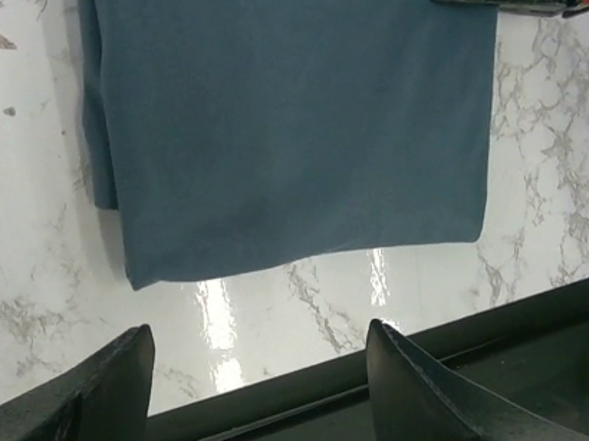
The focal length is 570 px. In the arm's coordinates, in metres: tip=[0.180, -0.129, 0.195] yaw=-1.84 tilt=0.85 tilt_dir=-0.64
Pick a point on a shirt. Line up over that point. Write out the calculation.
Shirt: pixel (285, 92)
Spot straight below the gripper: (140, 272)
Gap right in the picture ≈ 0.087 m
Gap up in the picture ≈ 0.101 m
Picture right, in the arm's axes = (cos(yaw), sin(yaw)) = (cos(-1.84), sin(-1.84)) = (-0.266, -0.964)
Picture up, in the arm's axes = (-sin(yaw), cos(yaw)) = (0.964, -0.266)
Move = gap right × picture right + gap up × picture up = 0.087 × (-0.266, -0.964) + 0.101 × (0.964, -0.266) = (0.074, -0.111) m
Goal = tip + move = (0.180, -0.129) + (0.074, -0.111) = (0.254, -0.240) m
Distance to move = √(0.074² + (-0.111)²) = 0.133 m
Lined up already (within 0.02 m)? 0.133 ≥ 0.02, so no
